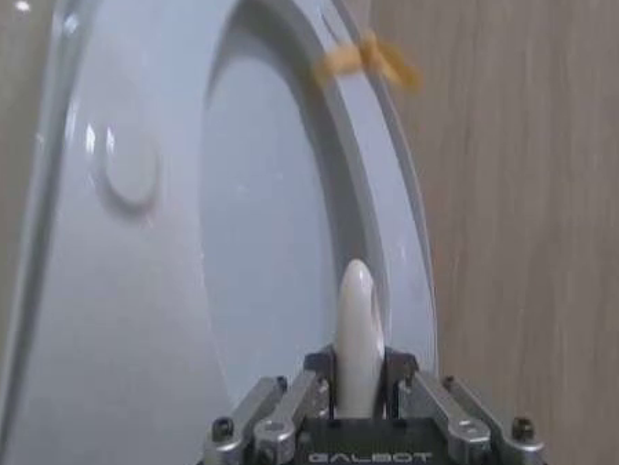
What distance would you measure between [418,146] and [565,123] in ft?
0.903

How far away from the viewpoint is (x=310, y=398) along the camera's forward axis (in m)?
0.163

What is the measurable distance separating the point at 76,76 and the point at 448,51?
772mm

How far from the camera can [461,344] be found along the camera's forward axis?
29.77 inches

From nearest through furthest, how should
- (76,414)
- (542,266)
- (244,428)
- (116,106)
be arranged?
(244,428) < (76,414) < (116,106) < (542,266)

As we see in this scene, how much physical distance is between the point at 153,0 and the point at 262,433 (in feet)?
0.803

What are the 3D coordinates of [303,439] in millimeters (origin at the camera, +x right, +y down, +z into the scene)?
(-2, 47, 137)

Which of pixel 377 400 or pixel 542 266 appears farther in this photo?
pixel 542 266

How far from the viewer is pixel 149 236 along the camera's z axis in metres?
0.247

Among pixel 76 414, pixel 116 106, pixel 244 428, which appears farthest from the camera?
pixel 116 106

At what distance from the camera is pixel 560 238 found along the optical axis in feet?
2.200

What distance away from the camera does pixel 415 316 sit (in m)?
0.437

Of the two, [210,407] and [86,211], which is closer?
[86,211]

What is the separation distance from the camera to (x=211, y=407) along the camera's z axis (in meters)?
0.271

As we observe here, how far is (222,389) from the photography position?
275 mm

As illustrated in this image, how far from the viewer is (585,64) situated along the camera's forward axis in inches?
26.85

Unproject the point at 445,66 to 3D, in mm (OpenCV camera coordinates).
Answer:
(269, -248, 865)

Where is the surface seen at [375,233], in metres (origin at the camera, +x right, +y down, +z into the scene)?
(0.063, 0.001, 0.431)

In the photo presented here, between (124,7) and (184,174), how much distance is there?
0.086 metres

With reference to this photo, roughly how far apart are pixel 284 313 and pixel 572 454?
49.1 cm

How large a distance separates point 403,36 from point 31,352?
35.23 inches

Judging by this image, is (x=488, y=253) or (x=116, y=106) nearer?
(x=116, y=106)

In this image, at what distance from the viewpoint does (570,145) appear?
68.0 centimetres
